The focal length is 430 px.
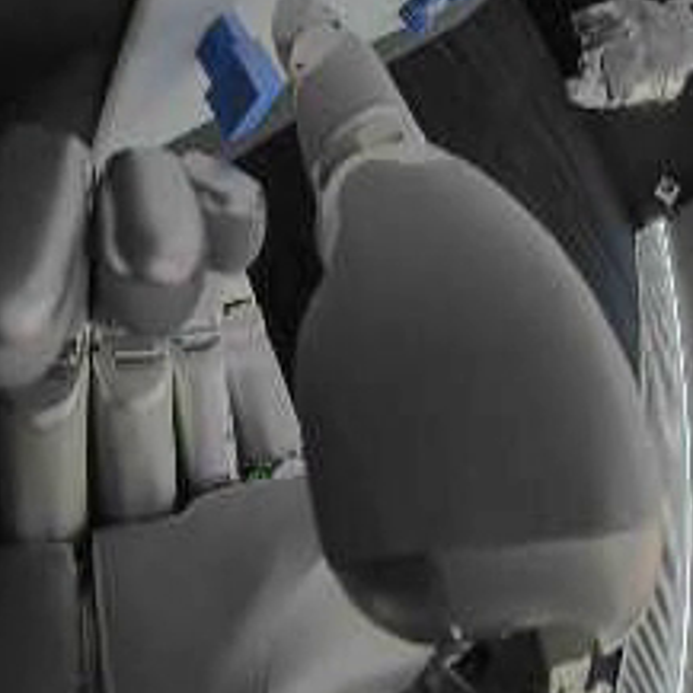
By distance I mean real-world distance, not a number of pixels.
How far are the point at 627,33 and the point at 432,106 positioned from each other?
90.0cm

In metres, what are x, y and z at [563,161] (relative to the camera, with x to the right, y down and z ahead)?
(1.061, -0.663, 1.854)

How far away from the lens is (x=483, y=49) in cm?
150.9

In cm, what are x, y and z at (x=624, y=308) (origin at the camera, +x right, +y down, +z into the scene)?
(150.7, -9.8, 209.9)

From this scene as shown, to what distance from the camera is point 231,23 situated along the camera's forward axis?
107 millimetres

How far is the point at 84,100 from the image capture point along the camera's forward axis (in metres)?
0.103

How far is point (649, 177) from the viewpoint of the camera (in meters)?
2.457

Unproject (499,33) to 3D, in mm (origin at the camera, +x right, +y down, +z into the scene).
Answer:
(729, -1101, 1674)

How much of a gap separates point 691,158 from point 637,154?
379 millimetres

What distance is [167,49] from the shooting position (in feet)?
0.340

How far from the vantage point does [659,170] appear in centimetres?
239.3

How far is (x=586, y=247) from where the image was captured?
1.822 m

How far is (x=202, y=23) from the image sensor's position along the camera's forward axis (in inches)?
4.11

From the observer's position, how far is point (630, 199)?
2.608 m

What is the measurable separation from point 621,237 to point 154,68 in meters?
2.826
